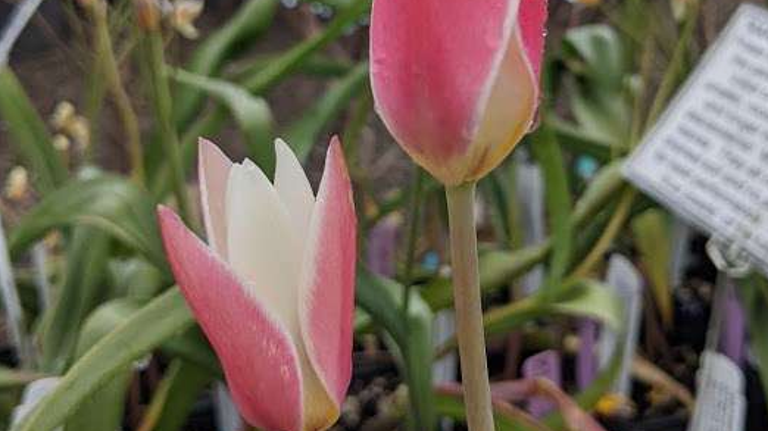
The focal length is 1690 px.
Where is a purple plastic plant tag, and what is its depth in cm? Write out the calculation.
Position in the image: (731, 324)
Edge pixels: (729, 280), (736, 365)
Size in pixels = √((736 - 729)² + (365 - 280)²) = 85 px
True size ≈ 2.3 cm
Depth = focal length · true size / size in pixels = 1690 · 2.3 / 85 = 45.7 cm
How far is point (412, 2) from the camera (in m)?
0.239
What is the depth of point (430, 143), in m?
0.242
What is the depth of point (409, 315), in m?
0.400
